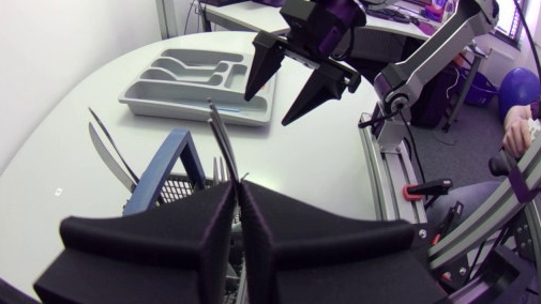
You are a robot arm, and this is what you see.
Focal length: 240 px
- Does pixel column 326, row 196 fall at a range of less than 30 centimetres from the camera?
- No.
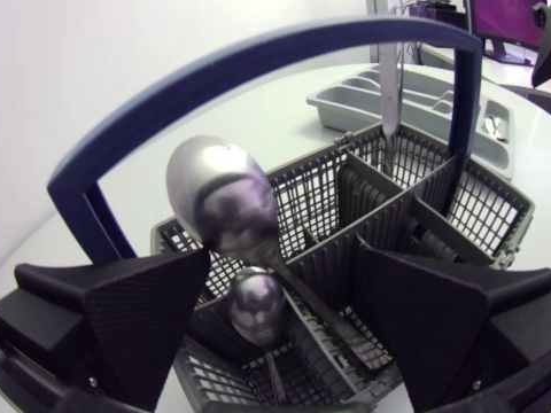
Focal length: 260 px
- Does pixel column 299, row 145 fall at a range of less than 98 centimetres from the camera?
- Yes.
